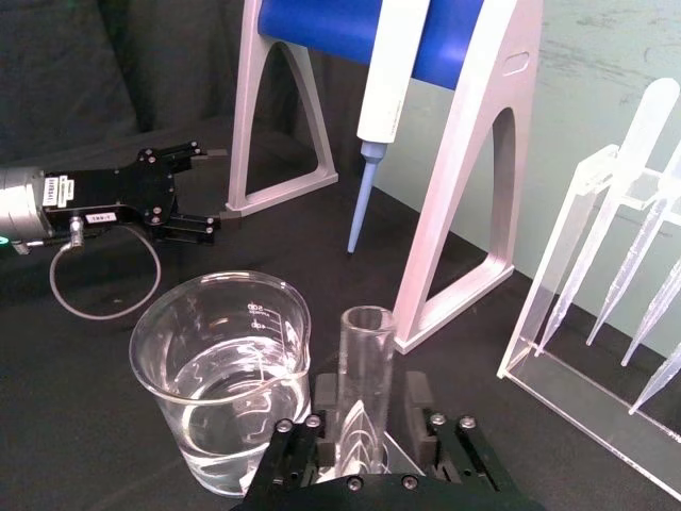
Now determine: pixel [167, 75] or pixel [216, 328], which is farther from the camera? Pixel [167, 75].
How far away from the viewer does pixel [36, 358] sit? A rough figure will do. Approximately 36cm.
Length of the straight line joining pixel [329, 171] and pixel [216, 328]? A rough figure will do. Approximately 38cm.
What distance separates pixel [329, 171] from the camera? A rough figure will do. Approximately 61cm.
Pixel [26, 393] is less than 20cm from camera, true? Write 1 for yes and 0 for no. 0
